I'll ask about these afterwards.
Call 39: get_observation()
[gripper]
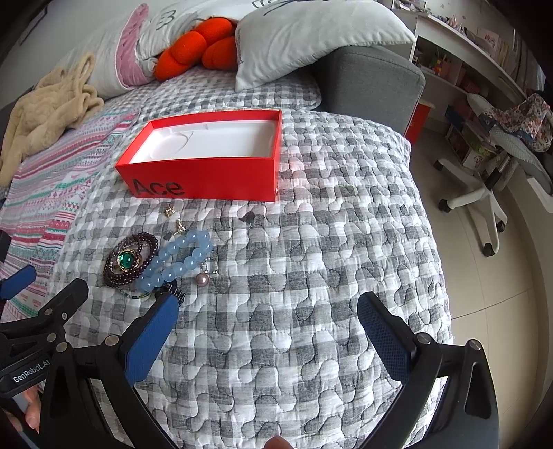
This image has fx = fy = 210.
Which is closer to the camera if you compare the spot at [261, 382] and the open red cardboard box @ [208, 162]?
spot at [261, 382]
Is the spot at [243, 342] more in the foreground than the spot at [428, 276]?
Yep
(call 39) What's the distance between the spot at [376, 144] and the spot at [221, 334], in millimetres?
322
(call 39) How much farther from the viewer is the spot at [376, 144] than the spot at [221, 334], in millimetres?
124
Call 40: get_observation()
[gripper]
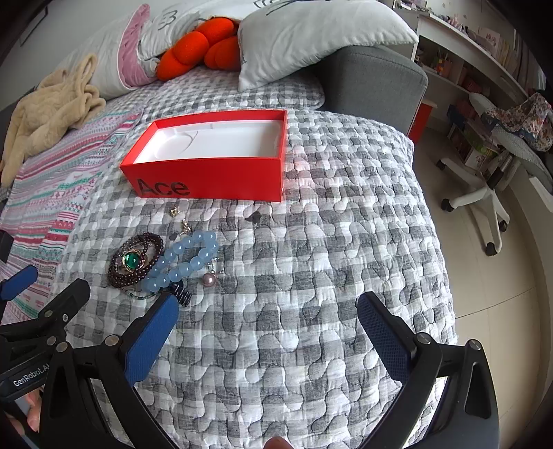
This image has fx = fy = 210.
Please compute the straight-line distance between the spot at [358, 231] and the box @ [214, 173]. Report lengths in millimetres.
151
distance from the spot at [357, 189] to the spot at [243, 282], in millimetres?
163
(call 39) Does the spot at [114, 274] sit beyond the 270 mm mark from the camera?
Nope
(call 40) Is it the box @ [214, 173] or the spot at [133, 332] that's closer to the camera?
spot at [133, 332]
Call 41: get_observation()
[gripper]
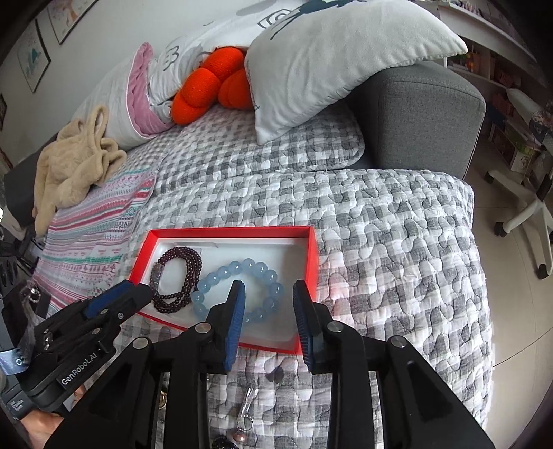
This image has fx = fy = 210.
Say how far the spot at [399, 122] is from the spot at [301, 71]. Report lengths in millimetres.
159
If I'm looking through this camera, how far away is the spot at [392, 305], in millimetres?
158
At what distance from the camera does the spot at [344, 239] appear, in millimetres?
211
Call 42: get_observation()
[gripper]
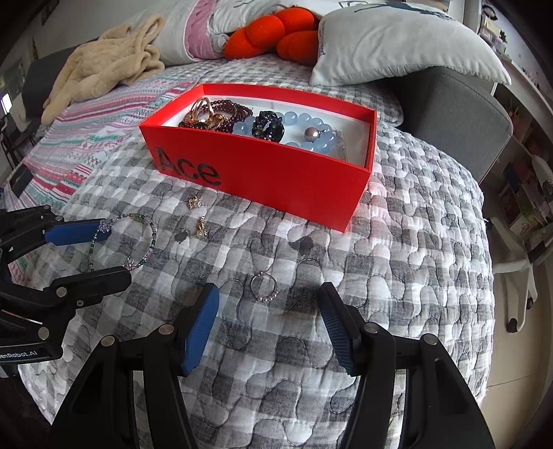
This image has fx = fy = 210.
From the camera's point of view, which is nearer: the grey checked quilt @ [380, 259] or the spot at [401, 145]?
grey checked quilt @ [380, 259]
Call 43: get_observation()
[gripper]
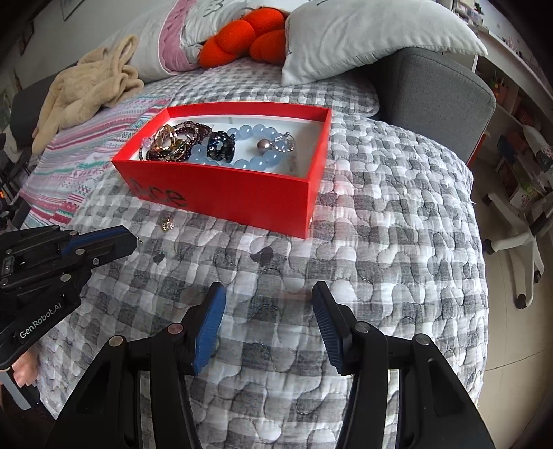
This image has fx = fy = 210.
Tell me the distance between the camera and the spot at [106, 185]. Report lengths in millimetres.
219
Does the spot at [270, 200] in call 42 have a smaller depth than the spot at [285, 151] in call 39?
Yep
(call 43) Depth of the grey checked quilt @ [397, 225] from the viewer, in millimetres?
155
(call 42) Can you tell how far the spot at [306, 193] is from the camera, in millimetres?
131
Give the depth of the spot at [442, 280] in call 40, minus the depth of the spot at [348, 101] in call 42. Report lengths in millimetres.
-138
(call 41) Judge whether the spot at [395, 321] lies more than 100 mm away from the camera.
Yep
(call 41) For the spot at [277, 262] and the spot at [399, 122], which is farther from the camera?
spot at [399, 122]
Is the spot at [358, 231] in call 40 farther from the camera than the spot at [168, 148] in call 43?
Yep
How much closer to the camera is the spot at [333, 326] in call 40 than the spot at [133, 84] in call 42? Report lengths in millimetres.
337
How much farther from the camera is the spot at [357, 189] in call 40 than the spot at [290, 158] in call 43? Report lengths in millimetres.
87
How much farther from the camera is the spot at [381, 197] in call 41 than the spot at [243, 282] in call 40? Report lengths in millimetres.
46
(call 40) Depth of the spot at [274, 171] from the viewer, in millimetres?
183
